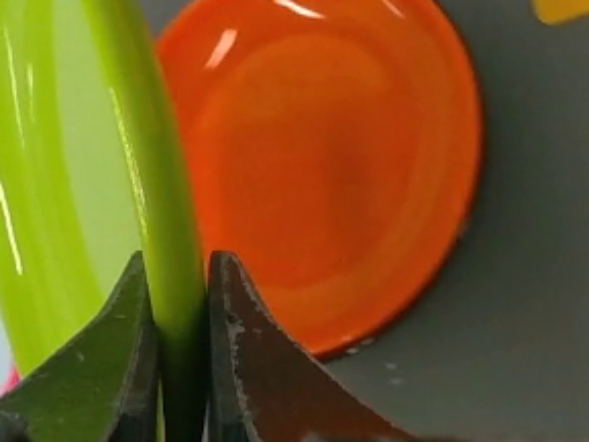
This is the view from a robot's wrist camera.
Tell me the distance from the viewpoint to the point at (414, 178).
The estimated depth of the point at (414, 178) from the camera is 0.270 meters.
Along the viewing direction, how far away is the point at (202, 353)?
Measured from the camera, the point at (202, 353) is 0.102 meters away.
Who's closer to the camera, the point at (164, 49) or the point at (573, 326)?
In the comparison between the point at (164, 49) and the point at (573, 326), the closer to the camera is the point at (573, 326).
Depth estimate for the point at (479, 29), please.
The depth of the point at (479, 29) is 0.286 meters.
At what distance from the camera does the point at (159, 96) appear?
The distance from the camera to the point at (159, 96) is 0.110 meters.
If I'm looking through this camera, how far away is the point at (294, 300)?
From the lens, the point at (294, 300) is about 0.284 meters away.
